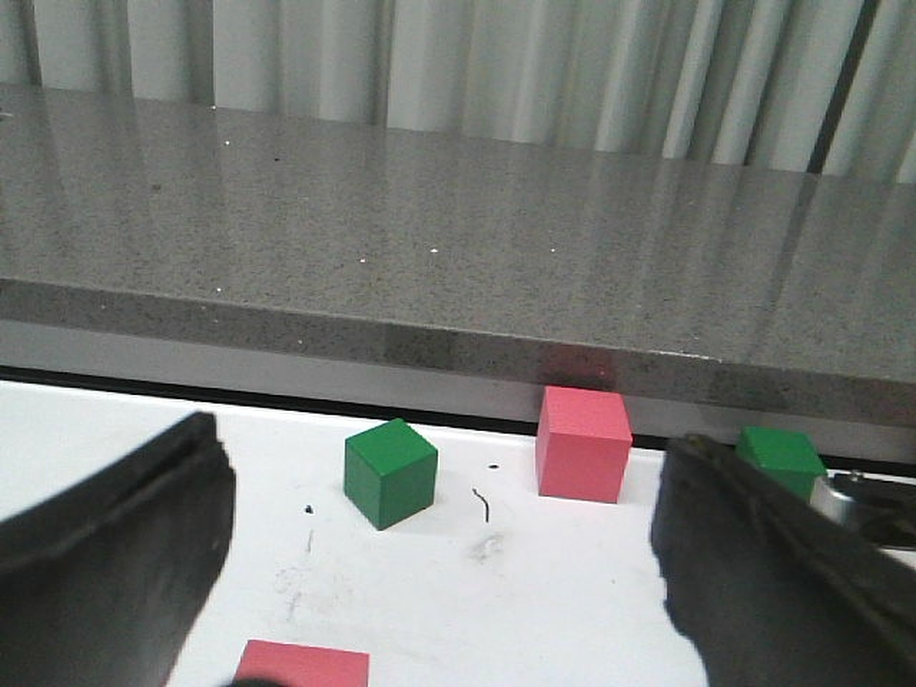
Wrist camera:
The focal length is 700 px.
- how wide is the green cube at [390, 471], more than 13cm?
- No
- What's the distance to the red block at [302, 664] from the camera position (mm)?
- I'd say 326mm.
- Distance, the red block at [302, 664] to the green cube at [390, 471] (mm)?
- It comes to 154mm.
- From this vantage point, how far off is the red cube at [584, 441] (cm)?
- It's 50.4cm away.
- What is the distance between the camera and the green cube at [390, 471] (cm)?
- Depth: 46.7cm.
